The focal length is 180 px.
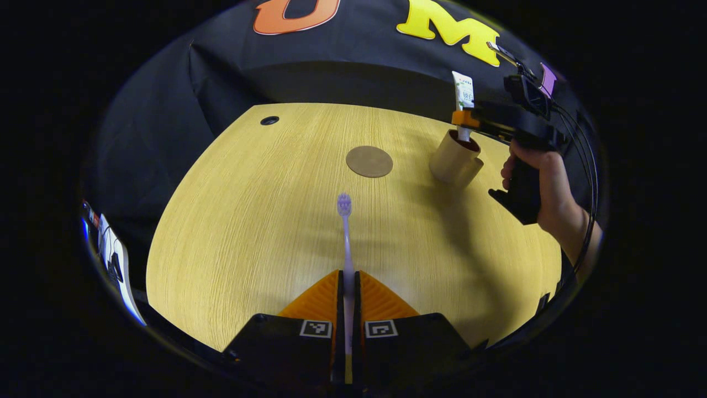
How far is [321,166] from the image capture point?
0.967ft

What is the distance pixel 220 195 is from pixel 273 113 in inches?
12.74

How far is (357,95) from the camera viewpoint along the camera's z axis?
44.2cm

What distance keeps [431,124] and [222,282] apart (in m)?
0.655

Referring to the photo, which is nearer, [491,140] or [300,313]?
[300,313]

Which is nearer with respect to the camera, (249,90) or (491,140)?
(249,90)

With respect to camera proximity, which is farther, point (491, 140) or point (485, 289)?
point (491, 140)

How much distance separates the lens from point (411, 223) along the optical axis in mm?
249

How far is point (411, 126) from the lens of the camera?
0.434 m

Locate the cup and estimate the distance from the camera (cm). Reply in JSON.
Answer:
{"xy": [455, 162], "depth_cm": 26.9}

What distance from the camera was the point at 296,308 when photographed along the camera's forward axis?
78 millimetres

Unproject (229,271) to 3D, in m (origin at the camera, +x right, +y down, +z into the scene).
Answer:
(-0.163, 0.106, 0.170)

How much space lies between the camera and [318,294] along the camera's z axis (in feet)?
0.315

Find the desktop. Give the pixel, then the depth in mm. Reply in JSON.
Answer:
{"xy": [248, 220], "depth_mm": 217}

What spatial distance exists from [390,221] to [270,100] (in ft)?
1.856

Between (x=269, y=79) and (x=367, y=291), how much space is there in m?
0.622

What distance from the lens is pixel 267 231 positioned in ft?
0.699

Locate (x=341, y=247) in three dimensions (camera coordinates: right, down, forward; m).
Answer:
(-0.015, 0.068, 0.214)

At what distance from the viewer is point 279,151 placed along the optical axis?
30.9 cm
